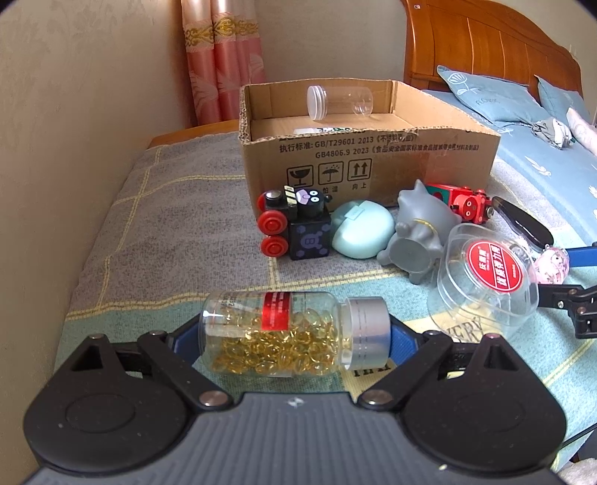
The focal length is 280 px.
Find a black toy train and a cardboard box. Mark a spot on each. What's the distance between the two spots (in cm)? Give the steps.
Black toy train: at (295, 221), depth ≈ 18.5 cm
Cardboard box: at (413, 137), depth ≈ 19.7 cm
Offset across the image ≈ 11.9 cm
Depth offset = 19.7 - 18.5 = 1.2 cm
Straight-line distance = √(offset across the image² + depth offset²) = √(11.9² + 1.2²) = 12.0 cm
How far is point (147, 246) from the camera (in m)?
0.22
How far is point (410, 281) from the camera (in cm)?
18.9
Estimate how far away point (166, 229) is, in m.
0.24
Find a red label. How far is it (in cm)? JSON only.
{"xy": [494, 265], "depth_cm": 14.5}
